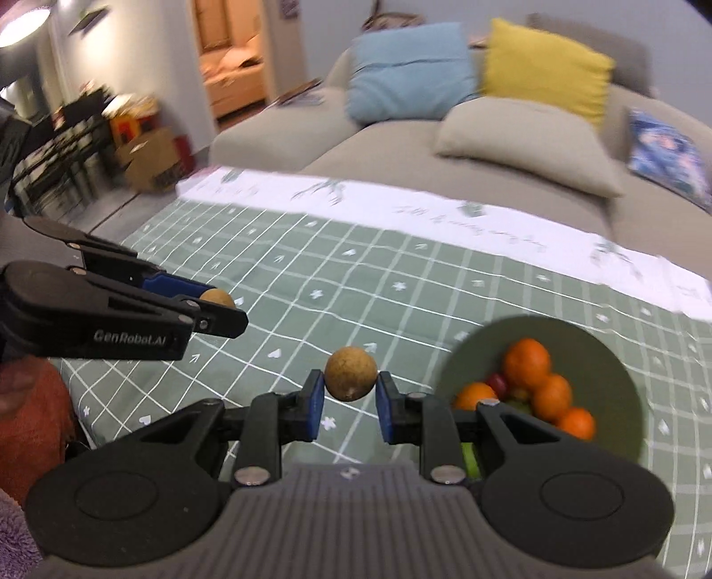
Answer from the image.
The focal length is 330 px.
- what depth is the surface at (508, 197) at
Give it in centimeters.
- 58.1 centimeters
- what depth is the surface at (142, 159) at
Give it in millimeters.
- 1618 millimeters
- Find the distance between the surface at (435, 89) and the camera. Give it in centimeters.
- 87.6 centimeters
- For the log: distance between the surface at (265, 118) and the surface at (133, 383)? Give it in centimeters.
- 83.0 centimeters
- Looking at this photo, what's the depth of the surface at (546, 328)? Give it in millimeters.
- 274 millimeters
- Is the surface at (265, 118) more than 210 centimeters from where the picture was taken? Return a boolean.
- false
